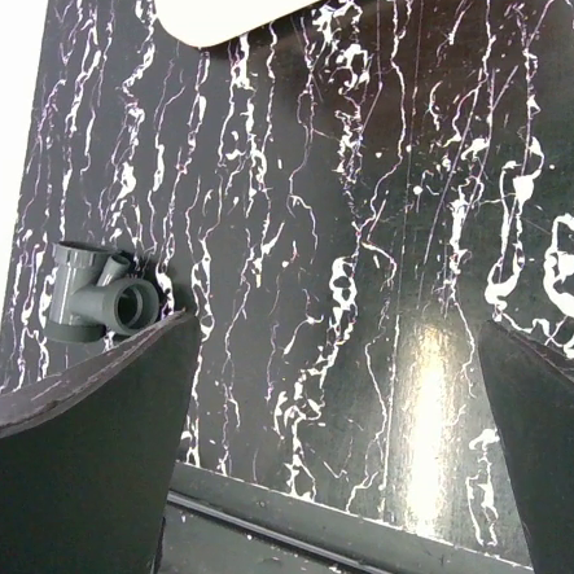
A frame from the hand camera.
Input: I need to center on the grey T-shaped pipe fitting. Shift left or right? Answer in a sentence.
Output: To reach the grey T-shaped pipe fitting, the hand has to go left.
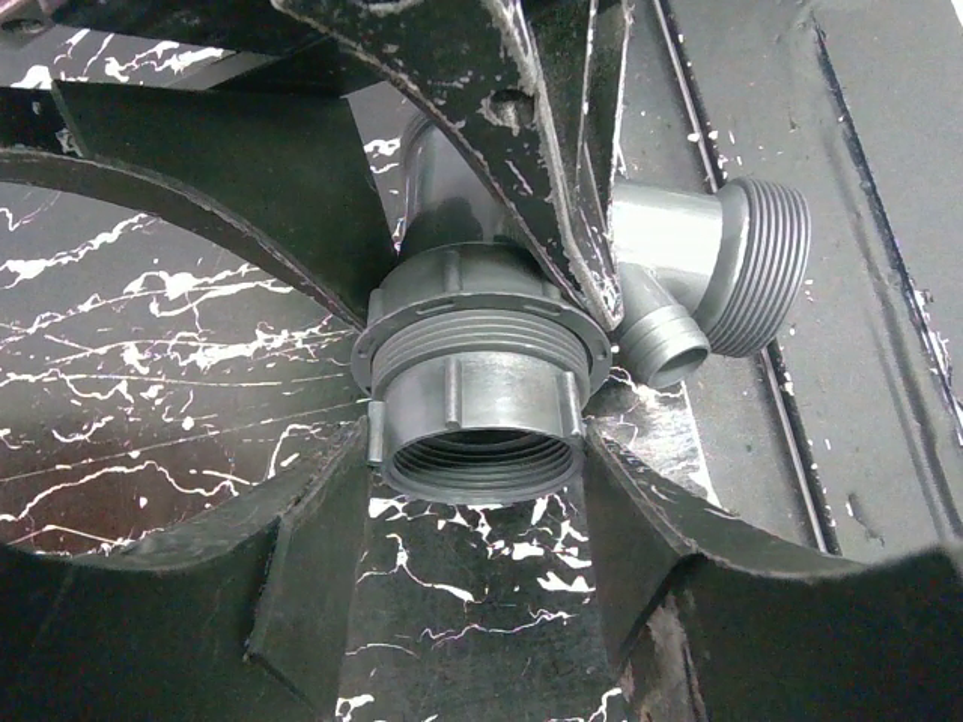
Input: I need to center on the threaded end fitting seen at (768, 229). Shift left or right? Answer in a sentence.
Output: To reach the threaded end fitting seen at (768, 229), the hand has to go right.
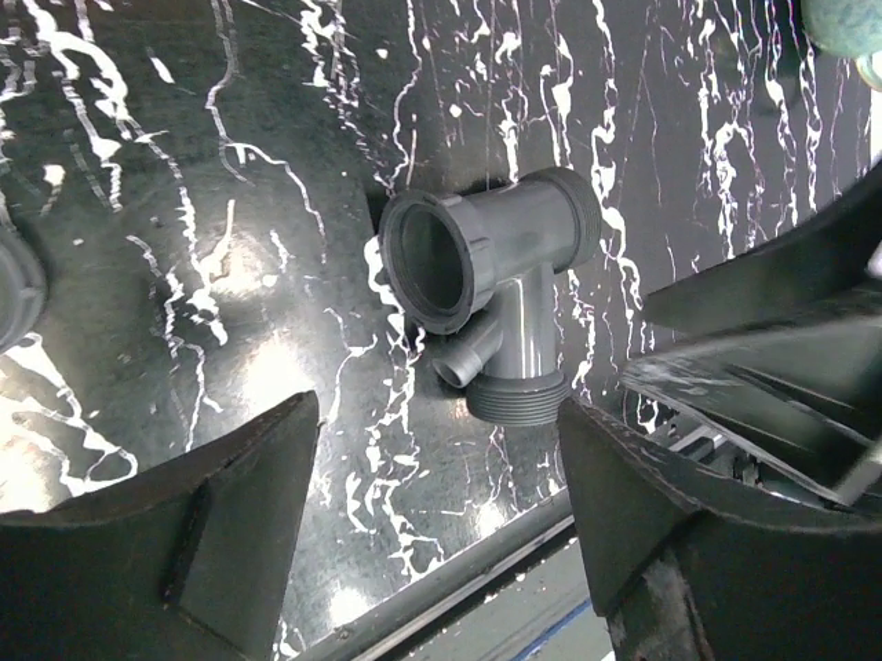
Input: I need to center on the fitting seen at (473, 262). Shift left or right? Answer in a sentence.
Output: To reach the fitting seen at (473, 262), the hand has to go right.
